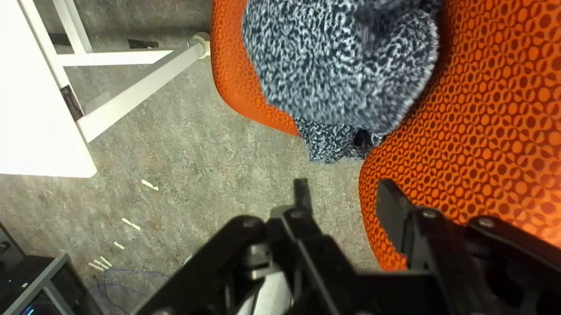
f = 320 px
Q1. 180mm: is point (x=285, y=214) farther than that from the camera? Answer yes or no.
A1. no

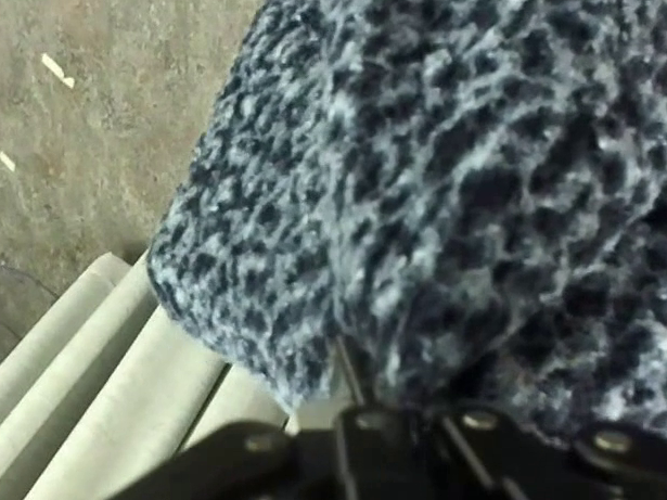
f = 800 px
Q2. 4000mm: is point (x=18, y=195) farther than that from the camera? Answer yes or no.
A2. no

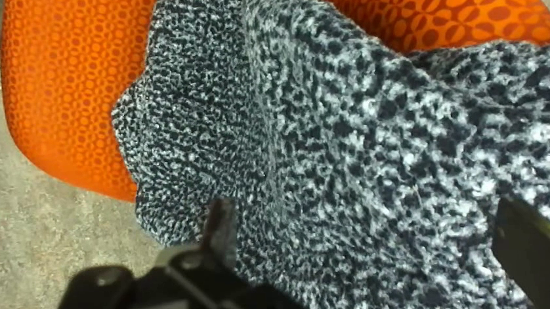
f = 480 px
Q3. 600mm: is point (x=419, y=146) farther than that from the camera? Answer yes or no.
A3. no

